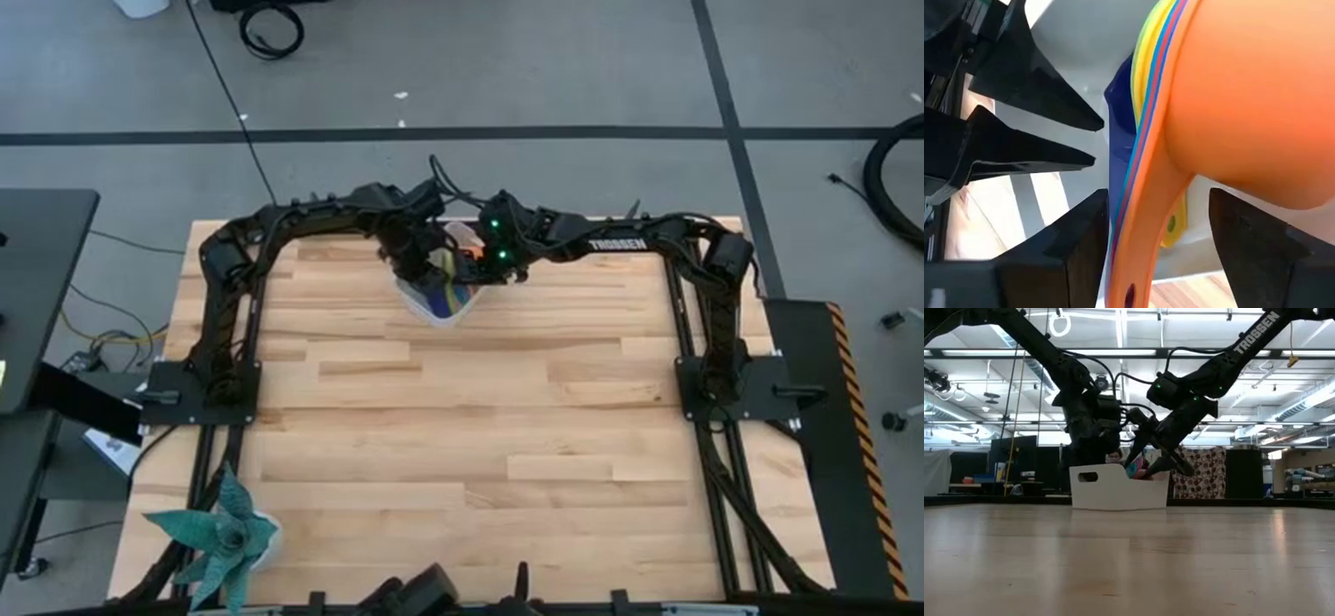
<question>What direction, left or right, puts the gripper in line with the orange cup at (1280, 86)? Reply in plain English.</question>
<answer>Right.</answer>
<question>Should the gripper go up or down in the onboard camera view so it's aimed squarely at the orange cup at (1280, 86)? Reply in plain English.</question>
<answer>Head up to aim at the orange cup at (1280, 86).</answer>
